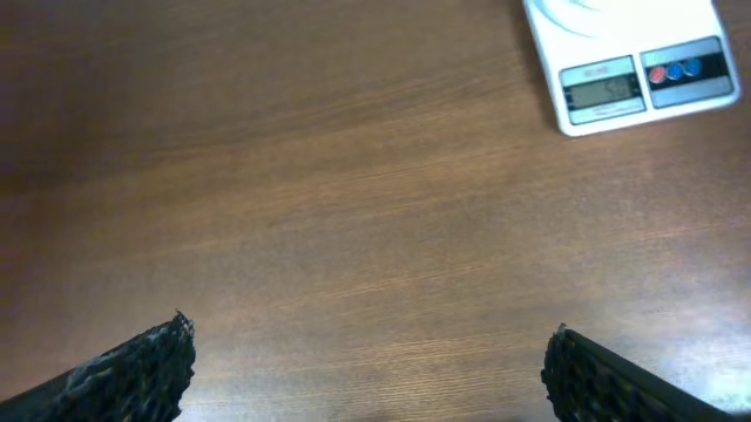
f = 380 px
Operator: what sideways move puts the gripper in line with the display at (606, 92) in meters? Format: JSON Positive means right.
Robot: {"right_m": 0.211}
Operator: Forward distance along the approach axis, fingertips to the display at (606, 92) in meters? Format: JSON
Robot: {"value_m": 0.289}
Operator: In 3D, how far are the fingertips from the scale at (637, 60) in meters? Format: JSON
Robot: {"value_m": 0.387}
